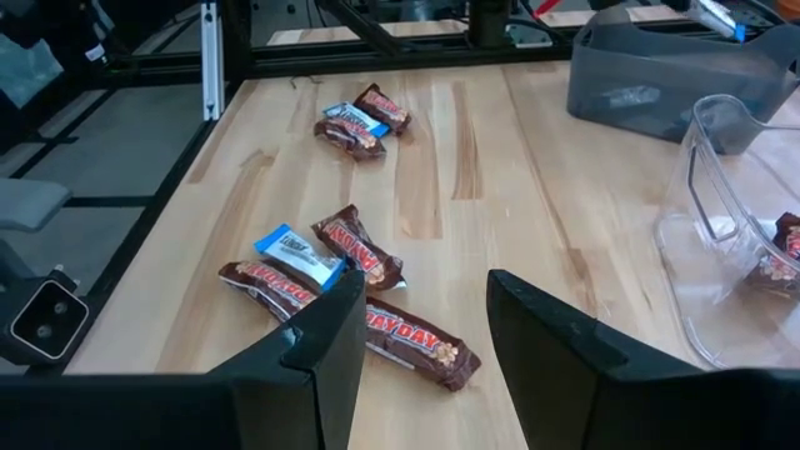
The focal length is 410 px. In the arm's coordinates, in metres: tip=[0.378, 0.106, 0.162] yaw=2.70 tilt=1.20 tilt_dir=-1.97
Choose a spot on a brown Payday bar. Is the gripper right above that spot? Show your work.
Brown Payday bar: at (340, 230)
Where the gripper would land: below the picture
Gap right in the picture ≈ -0.073 m
Gap up in the picture ≈ 0.172 m
Picture right, in the arm's axes = (cos(yaw), sin(yaw)) = (cos(2.70), sin(2.70)) = (-0.904, 0.427)
Picture up, in the arm's axes = (-sin(yaw), cos(yaw)) = (-0.427, -0.904)
Move = gap right × picture right + gap up × picture up = -0.073 × (-0.904, 0.427) + 0.172 × (-0.427, -0.904) = (-0.007, -0.187) m
New position = tip + move = (0.378, 0.106) + (-0.007, -0.187) = (0.371, -0.081) m
Distance to move = √((-0.007)² + (-0.187)²) = 0.187 m
Lined up (within 0.02 m)? 0.187 ≥ 0.02, so no
